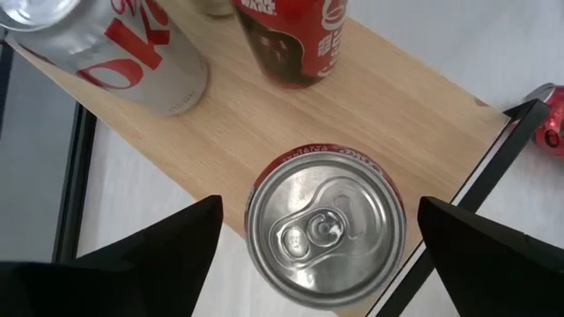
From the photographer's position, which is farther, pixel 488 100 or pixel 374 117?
pixel 488 100

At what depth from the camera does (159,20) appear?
0.518 ft

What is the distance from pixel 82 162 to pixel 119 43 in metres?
0.328

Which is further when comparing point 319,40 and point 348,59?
point 348,59

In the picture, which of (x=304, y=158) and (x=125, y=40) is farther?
(x=125, y=40)

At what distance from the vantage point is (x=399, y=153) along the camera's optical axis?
0.213 meters

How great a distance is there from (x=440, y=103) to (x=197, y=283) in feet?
0.684

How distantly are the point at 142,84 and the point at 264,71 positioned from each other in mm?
83

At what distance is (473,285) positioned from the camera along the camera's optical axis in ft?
0.247

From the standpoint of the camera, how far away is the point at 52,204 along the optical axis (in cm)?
40.6

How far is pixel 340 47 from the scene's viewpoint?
0.228 metres

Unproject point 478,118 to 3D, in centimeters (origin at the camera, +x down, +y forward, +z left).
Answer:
(-3.2, 21.0, -14.4)

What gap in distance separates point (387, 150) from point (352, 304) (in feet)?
0.467

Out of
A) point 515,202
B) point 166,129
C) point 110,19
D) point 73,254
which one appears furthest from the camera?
point 73,254

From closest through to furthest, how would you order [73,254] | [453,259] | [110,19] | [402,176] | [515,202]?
[453,259] < [110,19] < [402,176] < [515,202] < [73,254]

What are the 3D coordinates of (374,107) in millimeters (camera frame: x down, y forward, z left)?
(-41, 219, -69)

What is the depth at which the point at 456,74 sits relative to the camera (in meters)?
0.361

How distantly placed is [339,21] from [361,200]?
0.337 ft

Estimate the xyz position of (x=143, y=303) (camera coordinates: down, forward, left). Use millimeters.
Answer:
(32, 63, 32)

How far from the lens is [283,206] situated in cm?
10.0

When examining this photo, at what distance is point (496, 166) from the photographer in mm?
177

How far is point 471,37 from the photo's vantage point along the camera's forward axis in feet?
1.195

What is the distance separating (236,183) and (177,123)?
71 mm
